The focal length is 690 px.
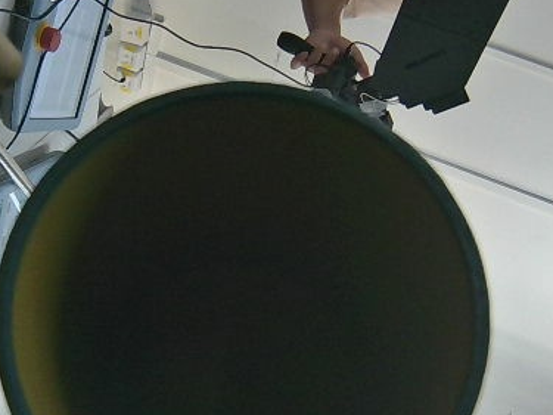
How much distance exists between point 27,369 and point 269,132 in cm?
5.7

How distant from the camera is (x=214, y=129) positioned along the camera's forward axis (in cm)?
12.0

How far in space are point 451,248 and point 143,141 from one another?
5.4cm

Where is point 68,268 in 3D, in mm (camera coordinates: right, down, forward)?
(-38, 11, 123)

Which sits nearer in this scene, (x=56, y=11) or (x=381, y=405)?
(x=381, y=405)

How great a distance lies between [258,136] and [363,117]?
0.068ft

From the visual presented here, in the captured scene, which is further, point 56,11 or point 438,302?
point 56,11

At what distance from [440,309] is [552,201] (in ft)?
8.308

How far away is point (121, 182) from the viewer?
4.78 inches

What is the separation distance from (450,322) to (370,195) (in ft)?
0.084

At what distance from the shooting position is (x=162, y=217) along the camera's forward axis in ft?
0.464

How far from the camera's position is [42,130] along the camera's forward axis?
0.930 meters

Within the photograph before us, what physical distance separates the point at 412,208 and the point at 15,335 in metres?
0.067

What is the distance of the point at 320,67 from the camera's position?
115.5cm

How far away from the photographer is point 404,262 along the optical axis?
12.7cm

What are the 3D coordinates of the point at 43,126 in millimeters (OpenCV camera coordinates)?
(-322, -113, 931)

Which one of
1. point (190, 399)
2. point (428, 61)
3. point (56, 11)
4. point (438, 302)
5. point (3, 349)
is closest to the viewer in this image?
point (3, 349)

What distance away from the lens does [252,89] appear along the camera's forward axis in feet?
0.367

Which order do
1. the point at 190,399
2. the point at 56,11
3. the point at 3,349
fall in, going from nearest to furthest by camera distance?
1. the point at 3,349
2. the point at 190,399
3. the point at 56,11

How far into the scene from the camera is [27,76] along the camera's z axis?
0.836 meters

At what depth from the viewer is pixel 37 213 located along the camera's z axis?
104mm

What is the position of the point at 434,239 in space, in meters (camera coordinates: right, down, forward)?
(0.026, 0.005, 0.116)

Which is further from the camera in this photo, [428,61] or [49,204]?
[428,61]
